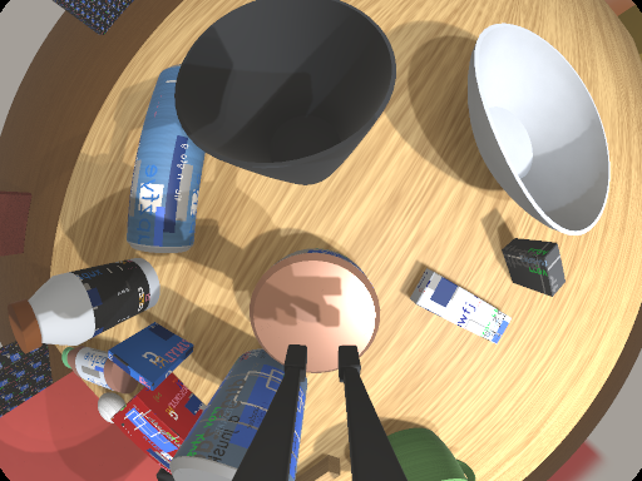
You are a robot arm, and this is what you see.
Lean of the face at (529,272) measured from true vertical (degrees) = 0
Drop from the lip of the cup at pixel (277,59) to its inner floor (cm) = 10.2
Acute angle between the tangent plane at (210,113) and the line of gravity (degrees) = 5
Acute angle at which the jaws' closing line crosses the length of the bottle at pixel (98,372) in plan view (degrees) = 8
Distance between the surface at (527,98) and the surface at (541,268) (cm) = 15.4
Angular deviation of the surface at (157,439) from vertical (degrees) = 90
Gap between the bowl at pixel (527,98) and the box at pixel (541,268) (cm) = 1.2
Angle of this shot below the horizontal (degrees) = 86
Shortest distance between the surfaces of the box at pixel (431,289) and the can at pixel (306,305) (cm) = 3.0
